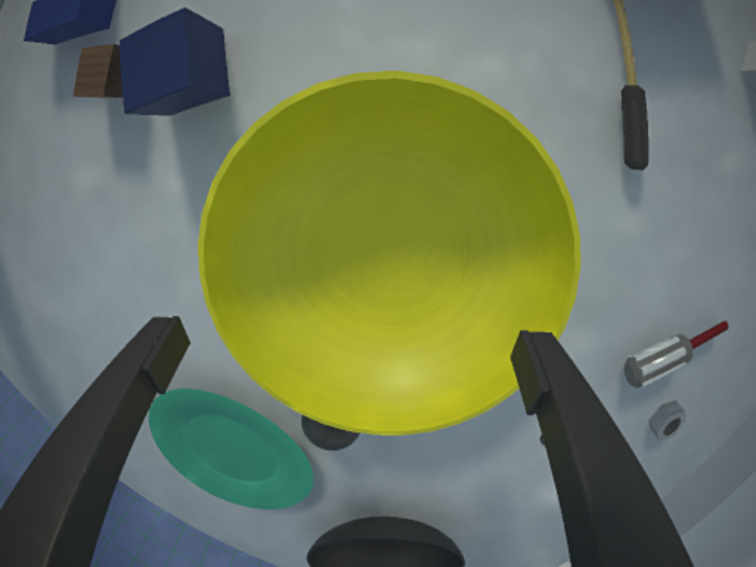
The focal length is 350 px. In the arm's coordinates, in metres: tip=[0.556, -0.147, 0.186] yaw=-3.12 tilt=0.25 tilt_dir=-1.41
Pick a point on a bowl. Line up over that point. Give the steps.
Bowl: at (387, 251)
Going straight down, the gripper lands at: (371, 241)
Offset right in the picture ≈ 0.009 m
Offset up in the picture ≈ -0.005 m
Picture right, in the arm's axes = (cos(yaw), sin(yaw)) = (cos(-3.12), sin(-3.12)) = (-1.000, -0.022)
Picture up, in the arm's axes = (-sin(yaw), cos(yaw)) = (0.022, -1.000)
Move = offset right * picture right + offset up * picture up = 0.009 * (-1.000, -0.022) + (-0.005) * (0.022, -1.000) = (-0.009, 0.005) m
New position = tip + move = (0.556, -0.147) + (-0.009, 0.005) = (0.547, -0.142) m
Length of the move = sqrt((-0.009)^2 + 0.005^2) = 0.010 m
Already lined up (within 0.02 m)? 0.010 < 0.02, so yes
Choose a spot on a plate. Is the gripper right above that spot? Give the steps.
Plate: at (229, 449)
Going straight down, the gripper lands at: (371, 241)
Offset right in the picture ≈ -0.117 m
Offset up in the picture ≈ -0.182 m
Picture right, in the arm's axes = (cos(yaw), sin(yaw)) = (cos(-3.12), sin(-3.12)) = (-1.000, -0.022)
Picture up, in the arm's axes = (-sin(yaw), cos(yaw)) = (0.022, -1.000)
Move = offset right * picture right + offset up * picture up = -0.117 * (-1.000, -0.022) + (-0.182) * (0.022, -1.000) = (0.113, 0.185) m
New position = tip + move = (0.556, -0.147) + (0.113, 0.185) = (0.669, 0.038) m
Length of the move = sqrt(0.113^2 + 0.185^2) = 0.217 m
Lined up (within 0.02 m)? 0.217 >= 0.02, so no
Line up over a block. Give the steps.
Block: at (173, 65)
Going straight down, the gripper lands at: (371, 241)
Offset right in the picture ≈ -0.089 m
Offset up in the picture ≈ 0.093 m
Picture right, in the arm's axes = (cos(yaw), sin(yaw)) = (cos(-3.12), sin(-3.12)) = (-1.000, -0.022)
Picture up, in the arm's axes = (-sin(yaw), cos(yaw)) = (0.022, -1.000)
Move = offset right * picture right + offset up * picture up = -0.089 * (-1.000, -0.022) + 0.093 * (0.022, -1.000) = (0.091, -0.091) m
New position = tip + move = (0.556, -0.147) + (0.091, -0.091) = (0.647, -0.238) m
Length of the move = sqrt(0.091^2 + (-0.091)^2) = 0.129 m
Already lined up (within 0.02 m)? 0.129 >= 0.02, so no
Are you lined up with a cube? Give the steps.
Cube: at (99, 73)
Going straight down, the gripper lands at: (371, 241)
Offset right in the picture ≈ -0.153 m
Offset up in the picture ≈ 0.105 m
Picture right, in the arm's axes = (cos(yaw), sin(yaw)) = (cos(-3.12), sin(-3.12)) = (-1.000, -0.022)
Picture up, in the arm's axes = (-sin(yaw), cos(yaw)) = (0.022, -1.000)
Move = offset right * picture right + offset up * picture up = -0.153 * (-1.000, -0.022) + 0.105 * (0.022, -1.000) = (0.155, -0.102) m
New position = tip + move = (0.556, -0.147) + (0.155, -0.102) = (0.711, -0.249) m
Length of the move = sqrt(0.155^2 + (-0.102)^2) = 0.186 m
Lined up (within 0.02 m)? 0.186 >= 0.02, so no
